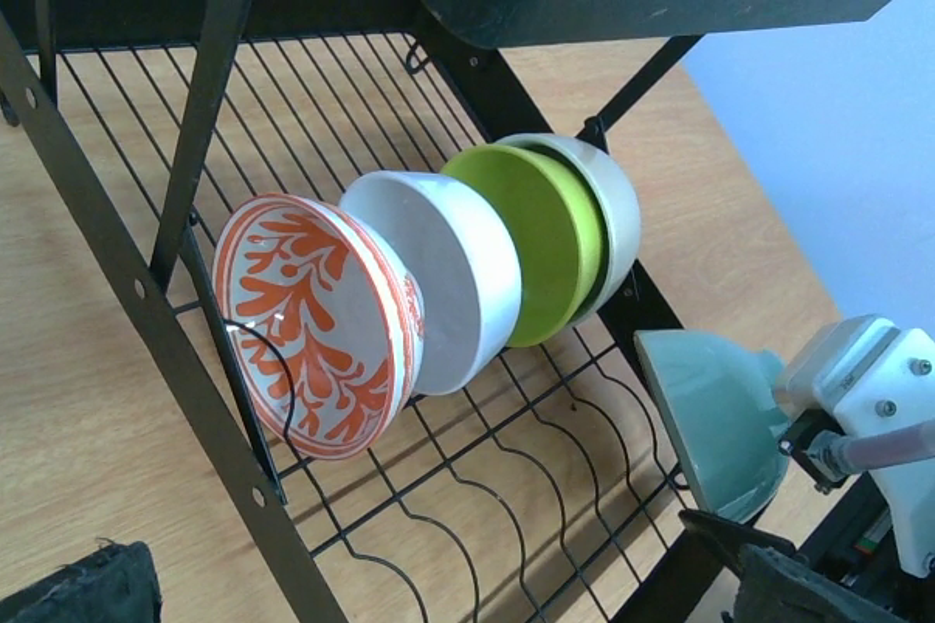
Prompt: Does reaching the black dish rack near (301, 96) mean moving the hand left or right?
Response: left

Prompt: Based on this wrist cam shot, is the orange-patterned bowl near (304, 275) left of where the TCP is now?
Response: yep

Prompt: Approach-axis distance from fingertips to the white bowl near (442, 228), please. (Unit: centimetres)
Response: 18.6 centimetres

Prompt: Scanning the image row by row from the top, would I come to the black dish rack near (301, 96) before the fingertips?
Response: yep

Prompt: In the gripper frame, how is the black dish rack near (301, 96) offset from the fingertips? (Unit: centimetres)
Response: left: 9.5 centimetres, up: 5.9 centimetres, forward: 36.3 centimetres

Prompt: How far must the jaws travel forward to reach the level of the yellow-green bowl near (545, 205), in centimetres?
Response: 24.2 centimetres

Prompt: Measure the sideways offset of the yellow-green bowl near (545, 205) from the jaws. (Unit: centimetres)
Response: right: 5.1 centimetres

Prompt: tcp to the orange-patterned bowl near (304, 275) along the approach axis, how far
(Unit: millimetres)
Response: 214 millimetres

